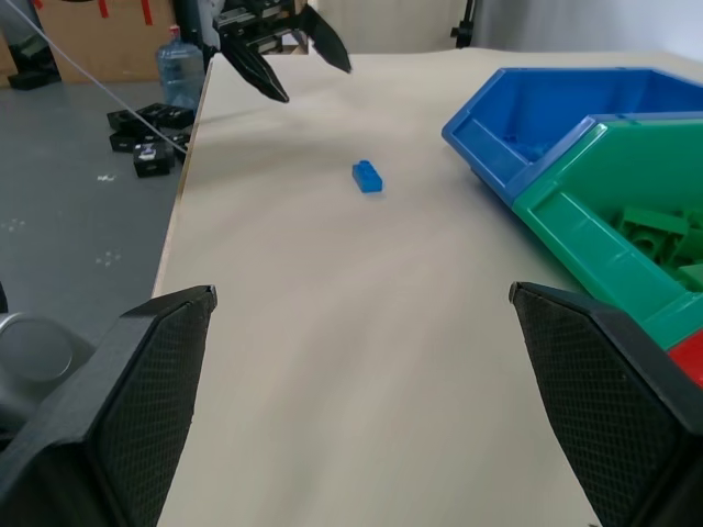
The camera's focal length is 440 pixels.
Operator: between the block @ <367, 175> and pixel <637, 346> which is further from camera
Robot: the block @ <367, 175>
Operator: between pixel <275, 153> and pixel <303, 342> which is further from camera
Robot: pixel <275, 153>
Operator: between pixel <324, 347> and pixel <173, 342> which is further from camera
Robot: pixel <324, 347>
Operator: How far does the block @ <367, 175> sit from pixel <637, 346> in millimetres?
Robot: around 268 millimeters
Operator: What's the spatial distance between pixel <263, 176> and pixel <324, 347> in millimetres?
Robot: around 184 millimeters
Operator: depth of pixel <352, 154>
Report lengths in millimetres.
Robot: around 380 millimeters
Operator: how far away is pixel <263, 176> from the camera in this shot
Report lengths in millimetres.
Robot: around 345 millimeters
